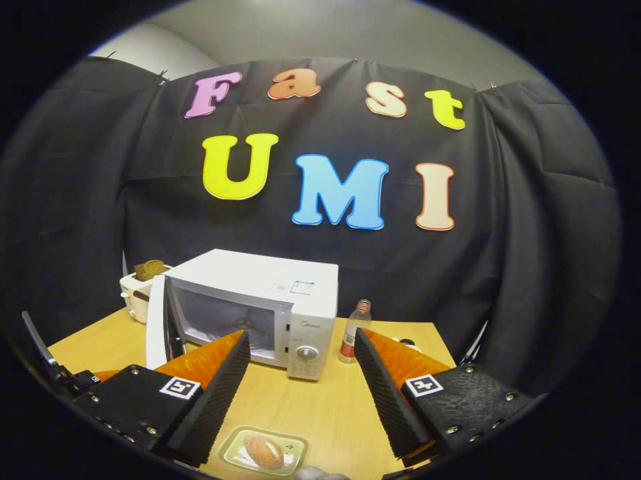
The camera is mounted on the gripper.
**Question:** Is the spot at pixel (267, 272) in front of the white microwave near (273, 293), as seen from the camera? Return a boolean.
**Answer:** false

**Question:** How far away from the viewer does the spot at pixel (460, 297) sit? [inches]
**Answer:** 29.3

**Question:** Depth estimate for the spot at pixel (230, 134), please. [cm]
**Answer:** 75.6

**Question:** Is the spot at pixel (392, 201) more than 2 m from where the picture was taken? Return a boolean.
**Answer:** false

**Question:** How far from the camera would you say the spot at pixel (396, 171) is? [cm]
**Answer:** 75.4

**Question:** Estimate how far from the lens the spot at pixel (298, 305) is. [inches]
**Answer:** 14.4

